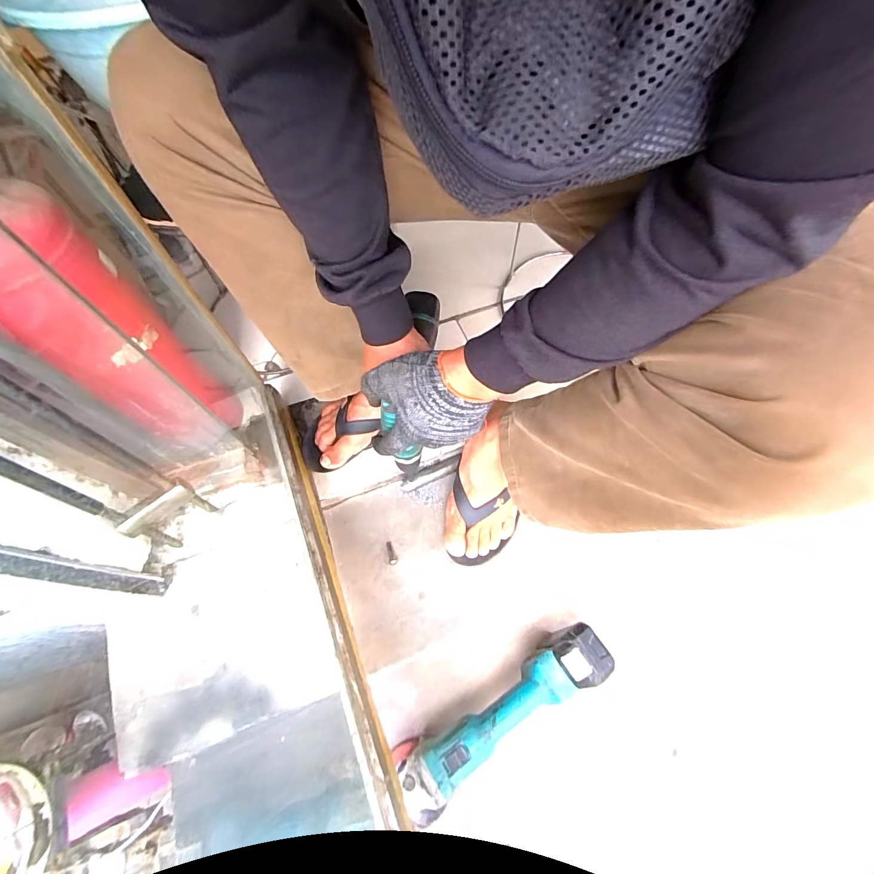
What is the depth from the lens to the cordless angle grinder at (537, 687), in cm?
58.0
